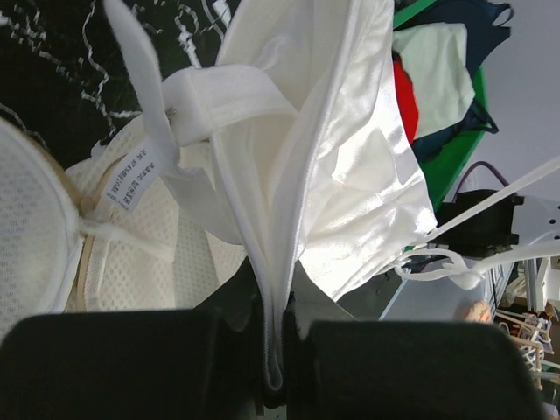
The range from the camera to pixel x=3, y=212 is 179 mm.
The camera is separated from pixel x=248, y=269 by 96 mm.
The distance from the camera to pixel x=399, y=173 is 181 mm.
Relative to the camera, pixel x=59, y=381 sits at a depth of 32 mm.
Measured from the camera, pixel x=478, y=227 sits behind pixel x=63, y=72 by 220 mm.
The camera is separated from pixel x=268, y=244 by 93 mm.
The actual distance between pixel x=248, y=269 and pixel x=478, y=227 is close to 417 mm.
